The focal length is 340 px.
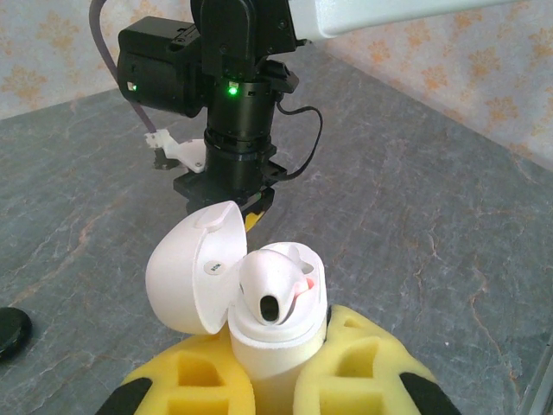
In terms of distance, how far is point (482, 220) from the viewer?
0.478m

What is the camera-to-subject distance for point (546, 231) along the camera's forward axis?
1.576 ft

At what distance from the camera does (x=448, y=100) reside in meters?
0.704

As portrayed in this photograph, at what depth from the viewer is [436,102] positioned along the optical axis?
2.373 feet

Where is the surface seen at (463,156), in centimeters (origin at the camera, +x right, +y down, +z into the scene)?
(33.0, -9.0, 58.2)

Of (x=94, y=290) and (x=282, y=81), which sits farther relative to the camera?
(x=94, y=290)

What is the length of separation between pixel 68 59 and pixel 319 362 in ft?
2.059

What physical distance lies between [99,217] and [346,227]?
0.303 metres

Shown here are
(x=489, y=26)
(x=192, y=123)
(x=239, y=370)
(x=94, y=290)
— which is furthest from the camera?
(x=489, y=26)

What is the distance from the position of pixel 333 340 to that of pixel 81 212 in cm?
41.3

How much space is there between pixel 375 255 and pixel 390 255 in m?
0.019

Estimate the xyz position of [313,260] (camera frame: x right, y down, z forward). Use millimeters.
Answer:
(10, 13, 86)

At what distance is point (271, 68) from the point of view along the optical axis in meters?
0.262

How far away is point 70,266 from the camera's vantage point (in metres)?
0.355

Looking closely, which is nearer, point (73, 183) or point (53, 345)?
point (53, 345)

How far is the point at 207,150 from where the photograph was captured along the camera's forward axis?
0.304 meters

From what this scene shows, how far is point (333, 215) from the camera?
449 millimetres

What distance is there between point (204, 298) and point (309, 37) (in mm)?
195

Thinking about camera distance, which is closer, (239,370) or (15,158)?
(239,370)

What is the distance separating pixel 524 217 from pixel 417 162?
0.170 meters

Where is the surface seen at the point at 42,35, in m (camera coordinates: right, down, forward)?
(-0.332, -0.250, 0.488)

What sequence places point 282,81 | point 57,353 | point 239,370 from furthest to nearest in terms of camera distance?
point 57,353, point 282,81, point 239,370

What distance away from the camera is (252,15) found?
203 mm
